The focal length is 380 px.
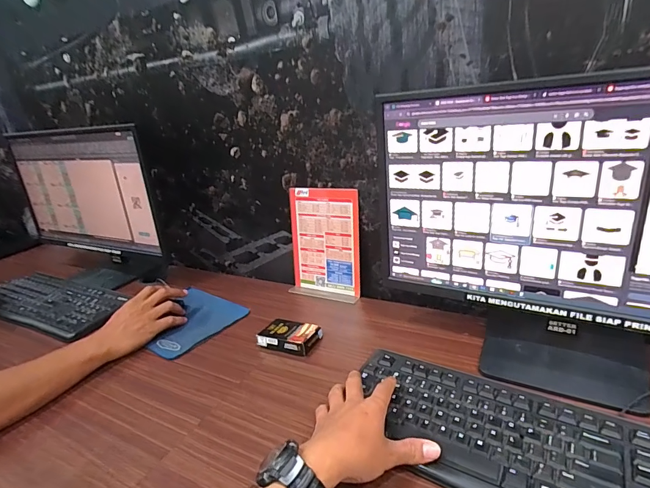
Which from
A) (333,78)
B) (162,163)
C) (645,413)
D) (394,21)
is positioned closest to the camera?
(645,413)

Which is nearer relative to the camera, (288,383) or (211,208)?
(288,383)

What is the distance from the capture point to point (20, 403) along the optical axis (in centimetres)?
52.3

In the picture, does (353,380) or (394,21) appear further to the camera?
(394,21)

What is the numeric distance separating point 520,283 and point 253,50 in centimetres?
60.4

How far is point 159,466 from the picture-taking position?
43.8 centimetres

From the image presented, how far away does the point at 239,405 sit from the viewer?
1.705 feet

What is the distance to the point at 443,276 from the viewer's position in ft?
1.853

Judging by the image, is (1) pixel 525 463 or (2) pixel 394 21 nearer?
(1) pixel 525 463

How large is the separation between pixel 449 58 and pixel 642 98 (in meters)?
0.253

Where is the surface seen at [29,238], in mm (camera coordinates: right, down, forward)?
(-1064, -21, 1378)

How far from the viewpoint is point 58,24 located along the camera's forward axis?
953 millimetres

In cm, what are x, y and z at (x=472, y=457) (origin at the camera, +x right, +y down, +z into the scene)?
(14.9, 21.5, 38.7)

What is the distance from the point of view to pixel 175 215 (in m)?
1.008

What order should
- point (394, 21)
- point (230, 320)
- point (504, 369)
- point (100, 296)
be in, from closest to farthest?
1. point (504, 369)
2. point (394, 21)
3. point (230, 320)
4. point (100, 296)

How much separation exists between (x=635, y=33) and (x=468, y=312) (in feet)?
1.481

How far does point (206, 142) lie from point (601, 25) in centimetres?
71.3

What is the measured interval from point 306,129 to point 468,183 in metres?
0.336

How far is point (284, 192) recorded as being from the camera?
79.4 centimetres

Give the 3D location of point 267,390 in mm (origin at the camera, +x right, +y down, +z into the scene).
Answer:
(-81, 207, 541)

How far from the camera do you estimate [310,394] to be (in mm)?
529

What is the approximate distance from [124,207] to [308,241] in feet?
1.404

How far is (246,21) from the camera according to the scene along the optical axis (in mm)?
699
